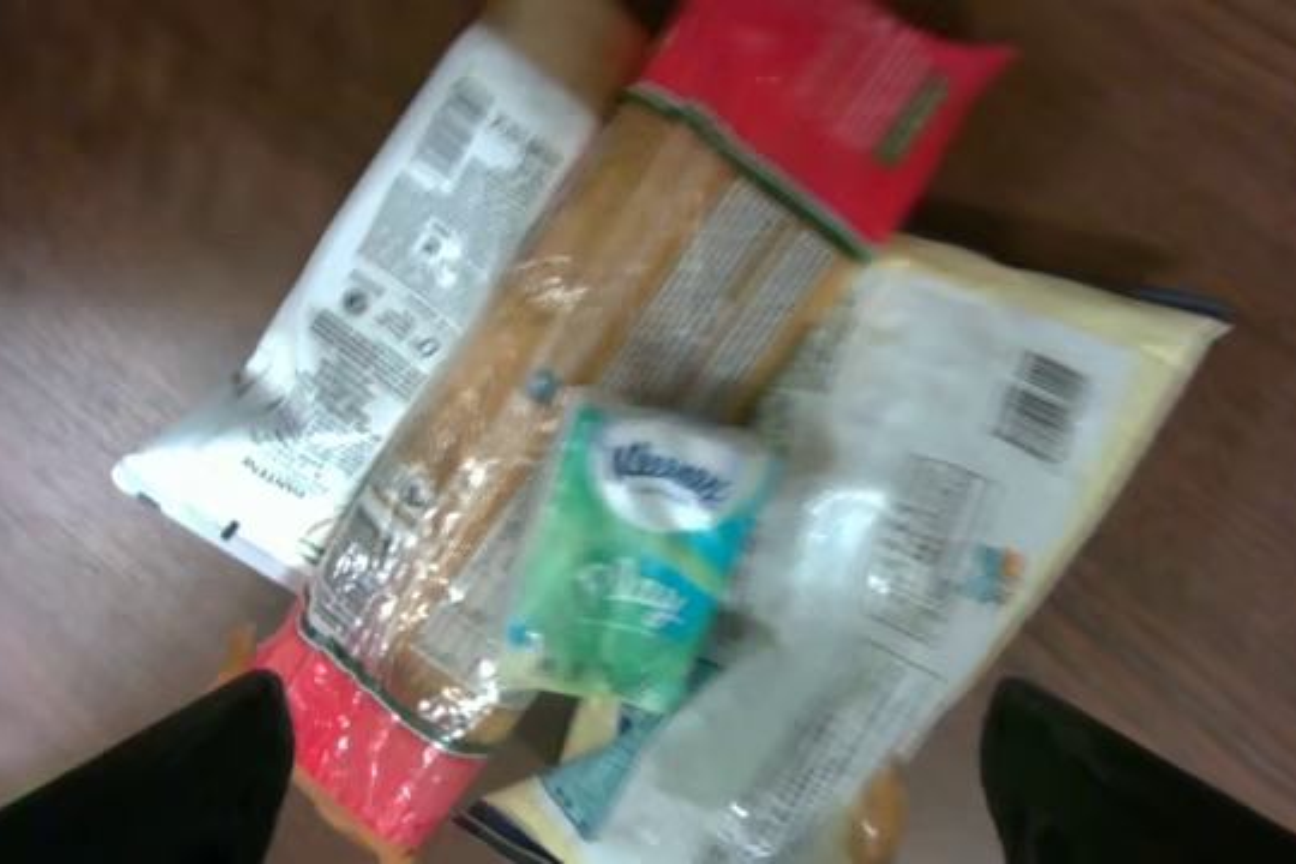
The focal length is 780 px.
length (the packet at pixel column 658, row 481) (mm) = 72
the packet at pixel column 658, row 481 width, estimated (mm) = 50
